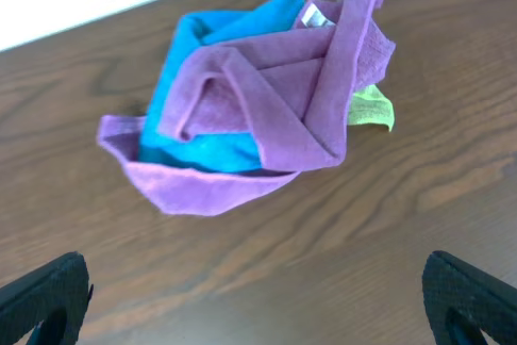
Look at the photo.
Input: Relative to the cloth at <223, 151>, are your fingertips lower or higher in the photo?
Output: lower
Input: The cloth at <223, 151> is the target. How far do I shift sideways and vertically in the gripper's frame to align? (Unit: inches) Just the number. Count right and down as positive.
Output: [-1.0, 2.3]
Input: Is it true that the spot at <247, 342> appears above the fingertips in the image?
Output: no
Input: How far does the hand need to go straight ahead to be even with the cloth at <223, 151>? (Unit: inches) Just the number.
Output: 8.6
